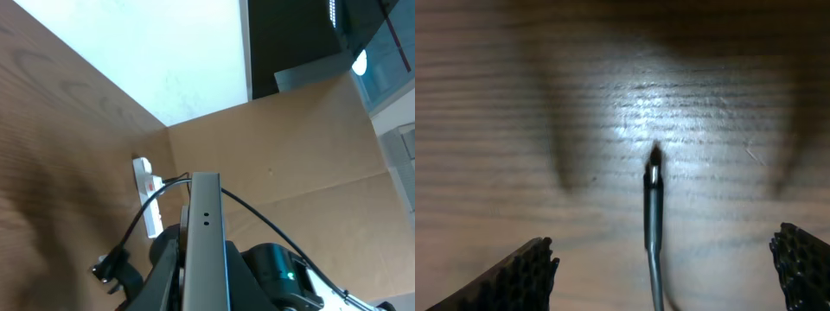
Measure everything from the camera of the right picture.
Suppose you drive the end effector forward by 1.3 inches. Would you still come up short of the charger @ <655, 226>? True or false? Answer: False.
